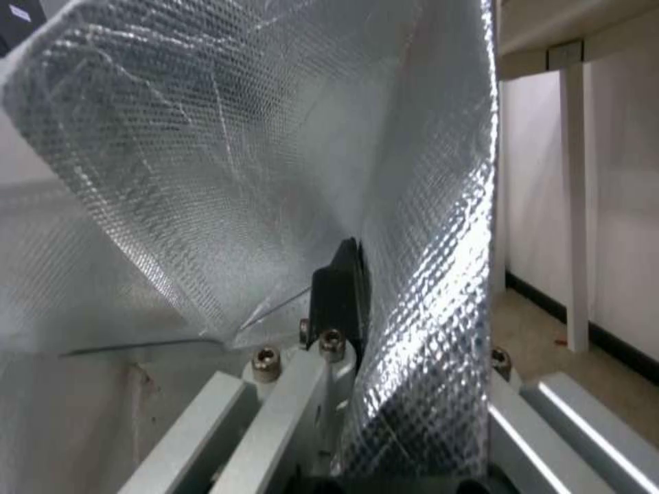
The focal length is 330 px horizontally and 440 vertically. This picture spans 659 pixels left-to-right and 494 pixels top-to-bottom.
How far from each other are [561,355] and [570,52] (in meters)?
0.680

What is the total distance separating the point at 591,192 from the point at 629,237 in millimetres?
149

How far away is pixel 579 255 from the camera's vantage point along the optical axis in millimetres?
1015

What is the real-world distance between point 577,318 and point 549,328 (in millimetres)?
146

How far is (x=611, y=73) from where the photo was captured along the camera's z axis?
896 millimetres

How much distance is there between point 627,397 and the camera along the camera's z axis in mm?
873

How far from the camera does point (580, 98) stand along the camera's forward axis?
0.937m

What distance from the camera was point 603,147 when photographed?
951 millimetres

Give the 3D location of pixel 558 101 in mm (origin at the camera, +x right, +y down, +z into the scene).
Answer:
(741, -368, 1086)

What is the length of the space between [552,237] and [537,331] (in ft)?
0.852

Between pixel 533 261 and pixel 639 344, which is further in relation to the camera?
pixel 533 261

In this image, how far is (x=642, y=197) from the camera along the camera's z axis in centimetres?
85.6

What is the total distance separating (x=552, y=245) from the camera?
3.950ft

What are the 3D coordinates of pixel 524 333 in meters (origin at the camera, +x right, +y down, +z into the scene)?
(0.690, 0.224, 1.194)

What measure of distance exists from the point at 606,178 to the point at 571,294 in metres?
0.274

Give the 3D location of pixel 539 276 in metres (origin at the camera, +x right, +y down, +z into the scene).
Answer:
(0.806, 0.078, 1.295)

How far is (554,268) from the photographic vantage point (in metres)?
1.206

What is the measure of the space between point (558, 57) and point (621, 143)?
0.246 m

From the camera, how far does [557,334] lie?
114.9 cm

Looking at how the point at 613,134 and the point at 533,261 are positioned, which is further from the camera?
the point at 533,261
